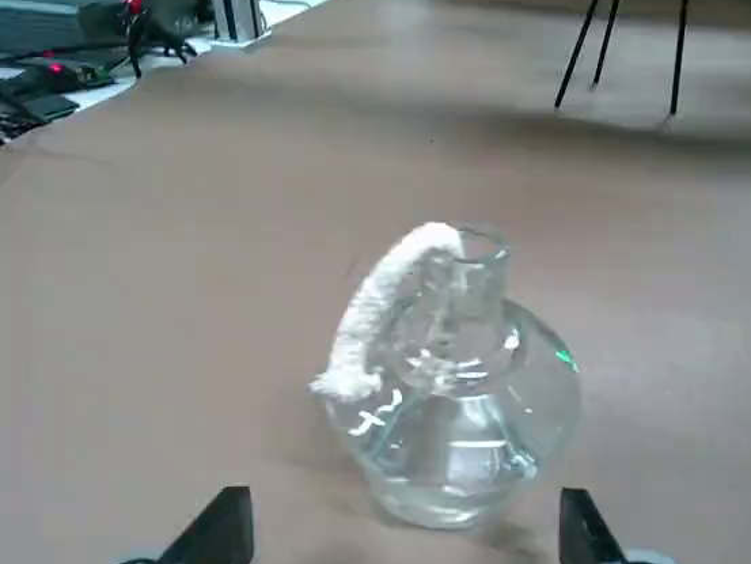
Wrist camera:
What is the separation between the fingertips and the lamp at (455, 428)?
24 mm

